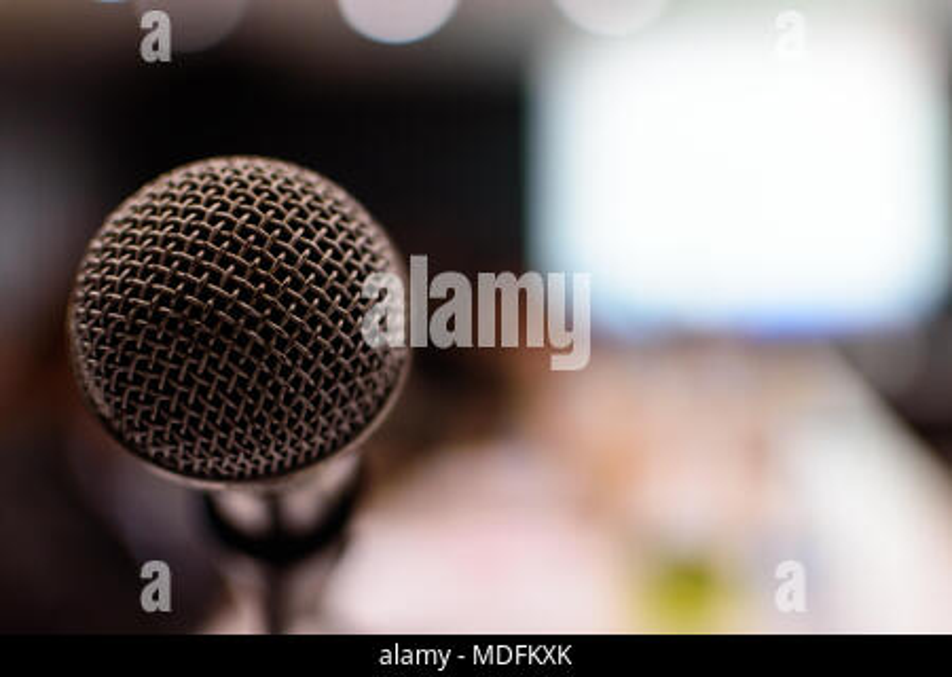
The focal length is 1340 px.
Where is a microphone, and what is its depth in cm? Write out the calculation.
Pixel: (238, 335)
Edges: (208, 161), (280, 563)
Apparent span = sqrt((280 - 208)**2 + (563 - 161)**2) = 408 px
Actual span ~ 6.3 cm
Distance = focal length * actual span / apparent span = 1340 * 6.3 / 408 = 20.7 cm
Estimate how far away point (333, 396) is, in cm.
20.9
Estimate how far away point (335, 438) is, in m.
0.213
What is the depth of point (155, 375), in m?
0.204
